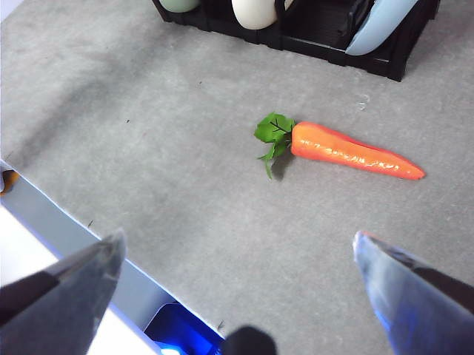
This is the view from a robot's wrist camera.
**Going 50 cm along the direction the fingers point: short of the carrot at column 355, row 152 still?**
nope

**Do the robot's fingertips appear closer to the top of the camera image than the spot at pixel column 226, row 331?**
yep

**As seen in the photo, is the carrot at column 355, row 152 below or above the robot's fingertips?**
above

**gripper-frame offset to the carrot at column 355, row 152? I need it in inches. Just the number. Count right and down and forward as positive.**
(+4.7, +1.3, +8.8)

